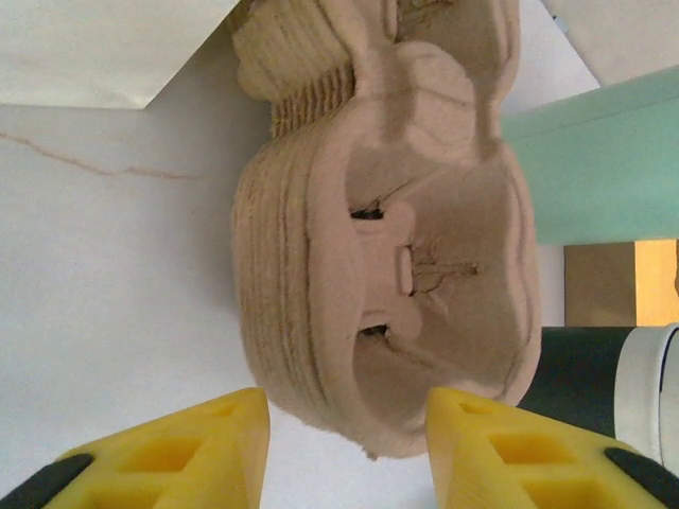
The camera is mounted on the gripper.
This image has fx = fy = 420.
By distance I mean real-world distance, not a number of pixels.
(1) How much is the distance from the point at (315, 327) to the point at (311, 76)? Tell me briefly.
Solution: approx 7.5 cm
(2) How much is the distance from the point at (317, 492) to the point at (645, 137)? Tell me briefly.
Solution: approx 25.0 cm
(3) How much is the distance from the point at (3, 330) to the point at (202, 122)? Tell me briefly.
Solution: approx 10.0 cm
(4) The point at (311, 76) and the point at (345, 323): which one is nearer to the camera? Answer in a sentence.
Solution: The point at (345, 323) sits closer.
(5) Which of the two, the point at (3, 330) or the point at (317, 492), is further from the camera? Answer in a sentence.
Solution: The more distant is the point at (317, 492).
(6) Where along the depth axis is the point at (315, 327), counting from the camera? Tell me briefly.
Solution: About 9.8 cm from the camera.
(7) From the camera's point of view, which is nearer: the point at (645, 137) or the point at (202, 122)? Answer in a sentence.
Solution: It looks like the point at (202, 122) is nearer.
